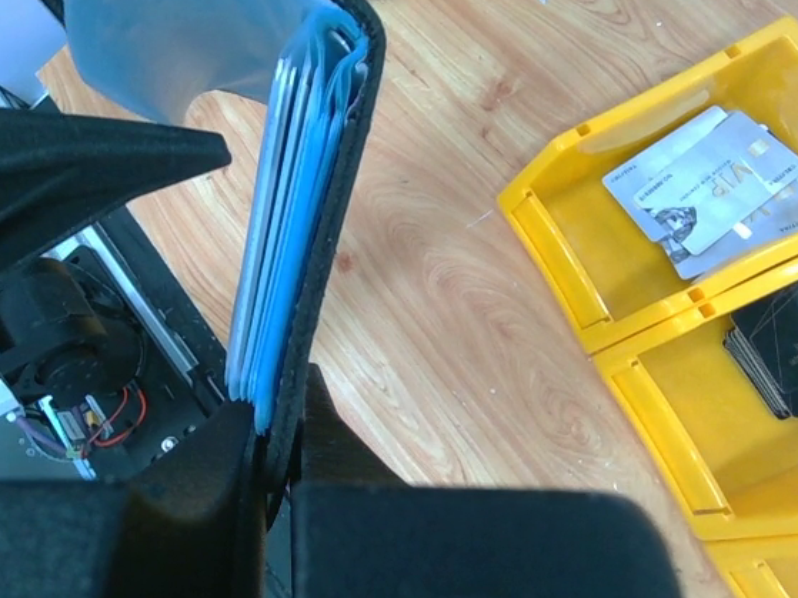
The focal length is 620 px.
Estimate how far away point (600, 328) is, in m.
0.371
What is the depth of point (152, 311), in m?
0.513
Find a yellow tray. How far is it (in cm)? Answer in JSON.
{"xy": [768, 79], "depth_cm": 36.0}
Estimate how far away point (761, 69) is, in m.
0.358
